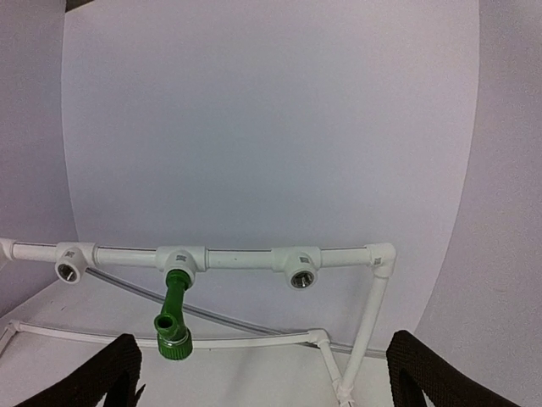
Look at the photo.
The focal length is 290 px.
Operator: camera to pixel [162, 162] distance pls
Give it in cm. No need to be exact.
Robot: Pixel [162, 162] sits about 71 centimeters away.
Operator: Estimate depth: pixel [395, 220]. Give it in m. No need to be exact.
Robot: Looks like 0.57 meters.
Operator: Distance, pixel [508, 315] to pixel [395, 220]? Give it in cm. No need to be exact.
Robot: It's about 32 centimeters.
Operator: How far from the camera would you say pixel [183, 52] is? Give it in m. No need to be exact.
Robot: 0.59 meters, roughly.
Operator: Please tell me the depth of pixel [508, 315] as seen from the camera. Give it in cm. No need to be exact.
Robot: 26 centimeters.
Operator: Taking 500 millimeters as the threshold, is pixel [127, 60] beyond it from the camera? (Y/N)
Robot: Y
